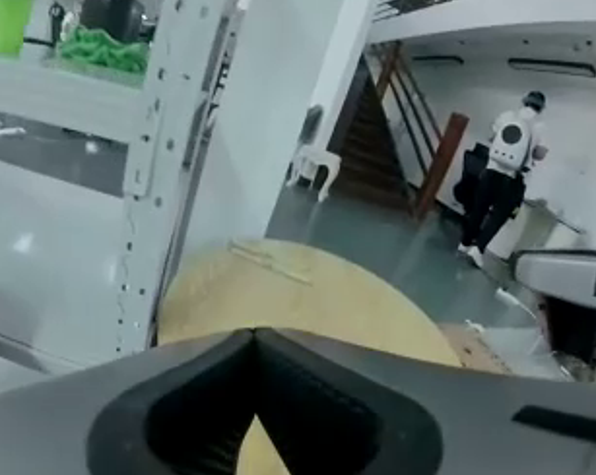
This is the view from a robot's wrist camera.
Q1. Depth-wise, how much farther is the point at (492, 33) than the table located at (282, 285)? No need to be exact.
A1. 235 centimetres

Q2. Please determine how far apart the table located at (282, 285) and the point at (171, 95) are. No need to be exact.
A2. 45 centimetres

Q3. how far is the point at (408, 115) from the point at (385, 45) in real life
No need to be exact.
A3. 178 centimetres

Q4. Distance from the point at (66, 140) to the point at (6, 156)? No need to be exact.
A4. 59 centimetres

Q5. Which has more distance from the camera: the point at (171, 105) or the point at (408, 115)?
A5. the point at (408, 115)

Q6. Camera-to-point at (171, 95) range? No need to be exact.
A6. 23 centimetres

